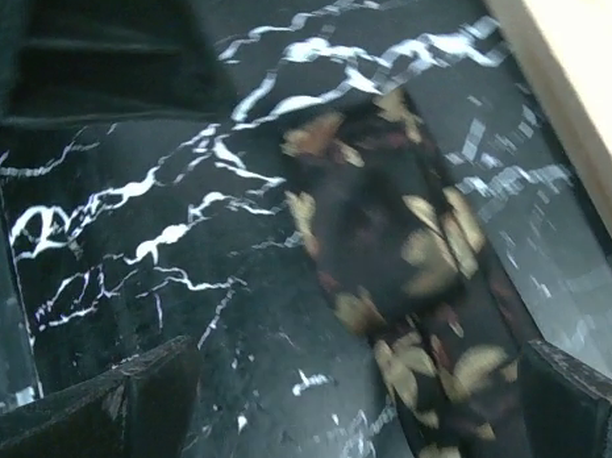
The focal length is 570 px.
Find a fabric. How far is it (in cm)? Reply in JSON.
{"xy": [420, 294], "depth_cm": 20.0}
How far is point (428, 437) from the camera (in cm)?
22.6
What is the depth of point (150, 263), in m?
0.28
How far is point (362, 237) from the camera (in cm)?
20.0
